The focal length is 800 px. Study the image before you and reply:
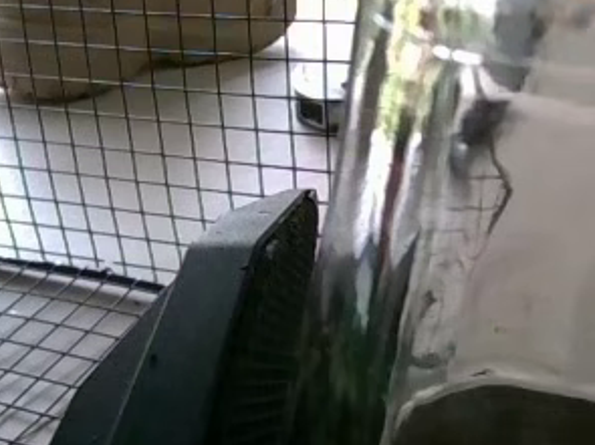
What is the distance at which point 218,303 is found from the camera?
7.1 cm

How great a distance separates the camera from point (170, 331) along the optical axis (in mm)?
69

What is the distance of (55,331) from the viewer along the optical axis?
0.29m

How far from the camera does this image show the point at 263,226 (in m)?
0.08

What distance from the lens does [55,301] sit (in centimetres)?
30.7

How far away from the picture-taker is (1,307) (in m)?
0.31

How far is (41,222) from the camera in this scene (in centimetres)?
35.8

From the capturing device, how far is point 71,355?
27.6 cm

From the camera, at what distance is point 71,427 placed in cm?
6.8

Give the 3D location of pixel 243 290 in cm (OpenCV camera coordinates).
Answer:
(-0.4, 0.6, 7.1)
